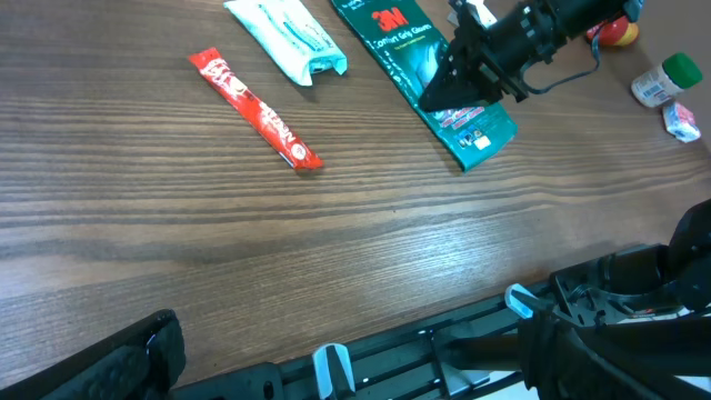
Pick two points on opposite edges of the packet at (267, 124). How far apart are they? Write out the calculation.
Physical size ≈ 14.9 cm
Opposite edges: (200, 53), (309, 168)
Size in the image = √((309 - 200)² + (168 - 53)²) = 158 px
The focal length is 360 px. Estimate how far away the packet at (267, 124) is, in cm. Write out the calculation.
Distance from the camera = focal length × physical size / size in the image = 360 × 14.9 / 158 = 33.9 cm
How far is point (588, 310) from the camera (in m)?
0.374
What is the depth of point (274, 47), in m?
0.360
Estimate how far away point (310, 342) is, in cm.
28.5
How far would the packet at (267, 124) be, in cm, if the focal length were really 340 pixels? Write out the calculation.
Distance from the camera = focal length × physical size / size in the image = 340 × 14.9 / 158 = 32.1 cm
